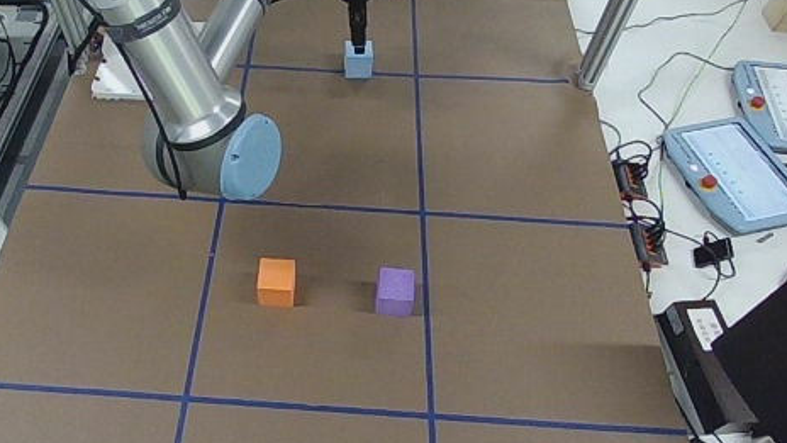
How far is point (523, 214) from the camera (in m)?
1.23
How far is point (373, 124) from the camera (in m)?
1.36
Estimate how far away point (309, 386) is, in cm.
103.0
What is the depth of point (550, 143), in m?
1.34
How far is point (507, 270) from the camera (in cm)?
116.0
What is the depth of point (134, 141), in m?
1.34
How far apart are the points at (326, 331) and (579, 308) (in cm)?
45.1
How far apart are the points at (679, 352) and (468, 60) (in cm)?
77.4
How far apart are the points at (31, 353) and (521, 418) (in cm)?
81.5
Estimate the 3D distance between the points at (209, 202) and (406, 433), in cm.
57.2
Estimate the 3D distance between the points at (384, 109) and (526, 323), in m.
0.56
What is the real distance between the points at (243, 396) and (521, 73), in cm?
97.5
